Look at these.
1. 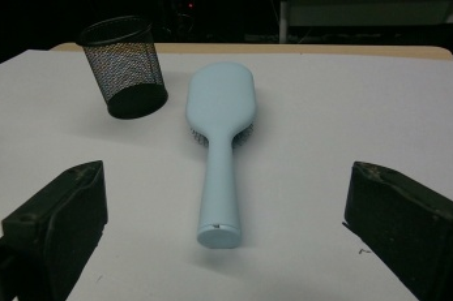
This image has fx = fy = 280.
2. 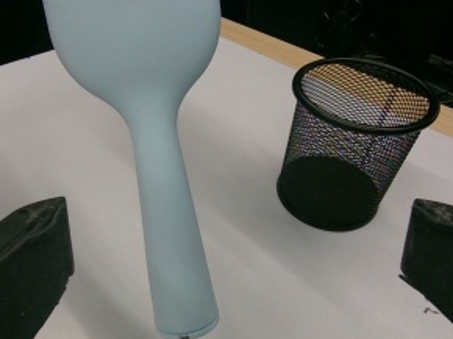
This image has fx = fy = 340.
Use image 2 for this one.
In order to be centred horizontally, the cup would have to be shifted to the left.
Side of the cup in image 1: left.
